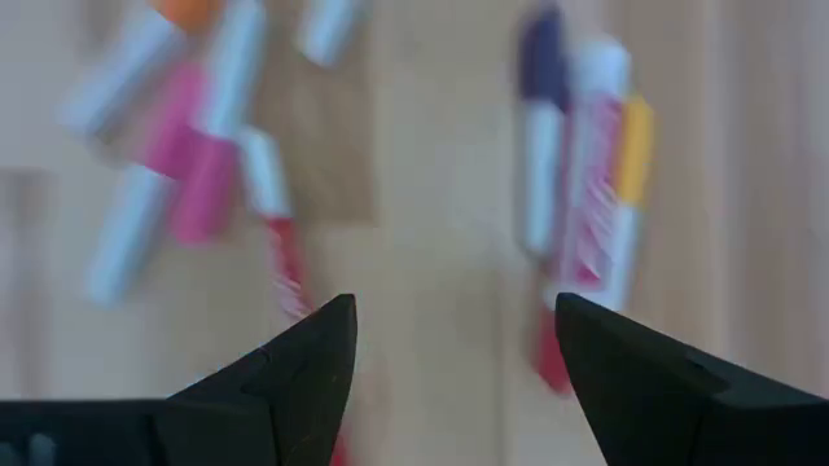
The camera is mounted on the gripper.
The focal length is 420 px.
which way must the yellow cap at pixel x=637, y=143 travel sideways to end up centred in the photo? Format: JSON
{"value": "left"}

To get to the dark purple cap at pixel x=542, y=40, does the yellow cap at pixel x=637, y=143 need to travel up or down in the frame? Format: JSON
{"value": "up"}

